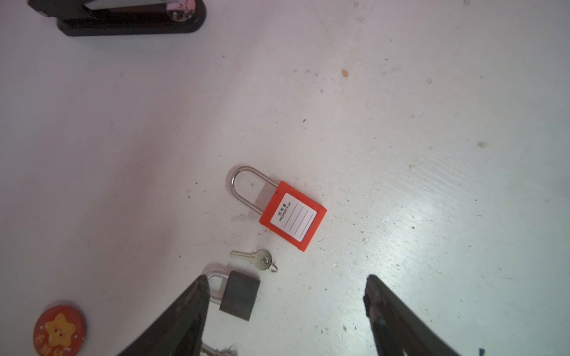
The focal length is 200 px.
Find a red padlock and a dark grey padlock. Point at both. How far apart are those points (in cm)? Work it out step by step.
Red padlock: pixel (294, 215), depth ≈ 16.7 cm
Dark grey padlock: pixel (236, 303), depth ≈ 17.5 cm
Gap across the image ≈ 8.9 cm
Depth gap = 17.5 - 16.7 = 0.8 cm
Straight-line distance = √(gap across the image² + depth gap²) = √(8.9² + 0.8²) = 8.9 cm
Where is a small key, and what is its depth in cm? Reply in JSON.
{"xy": [260, 257], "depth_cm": 18.6}
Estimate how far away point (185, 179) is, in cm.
19.6
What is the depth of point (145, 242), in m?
0.195
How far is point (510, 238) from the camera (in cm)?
17.3
